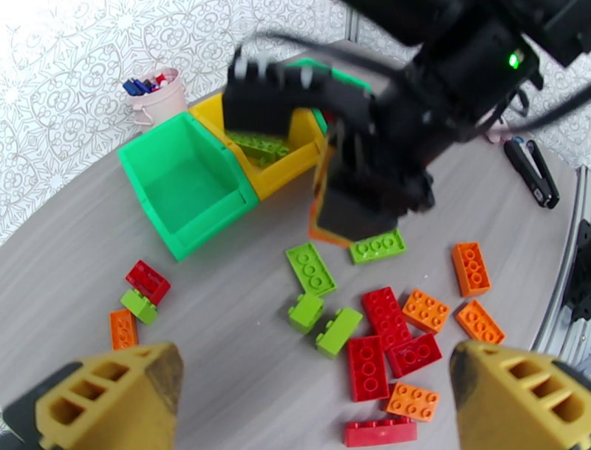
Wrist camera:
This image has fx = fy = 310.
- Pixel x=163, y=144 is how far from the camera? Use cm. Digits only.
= 40.2
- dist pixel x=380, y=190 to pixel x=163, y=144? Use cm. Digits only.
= 35.1
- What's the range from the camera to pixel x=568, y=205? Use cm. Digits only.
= 40.8
